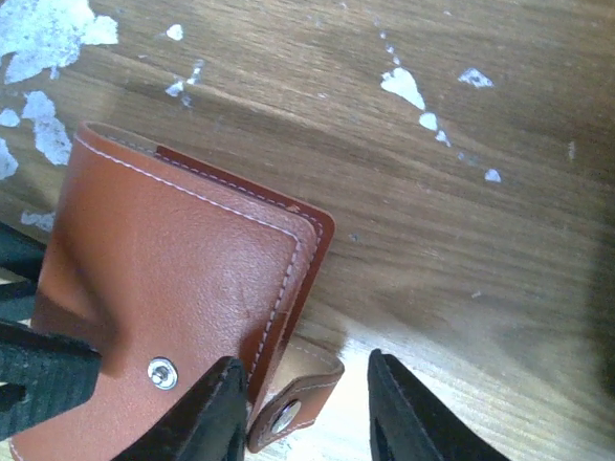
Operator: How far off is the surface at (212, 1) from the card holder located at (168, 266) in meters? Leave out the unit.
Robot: 0.077
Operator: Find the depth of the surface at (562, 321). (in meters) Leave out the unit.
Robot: 0.117
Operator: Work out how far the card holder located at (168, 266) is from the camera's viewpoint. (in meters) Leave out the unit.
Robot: 0.099
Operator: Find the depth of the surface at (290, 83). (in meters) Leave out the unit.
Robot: 0.118
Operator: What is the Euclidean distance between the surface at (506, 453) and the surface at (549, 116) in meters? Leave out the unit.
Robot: 0.101
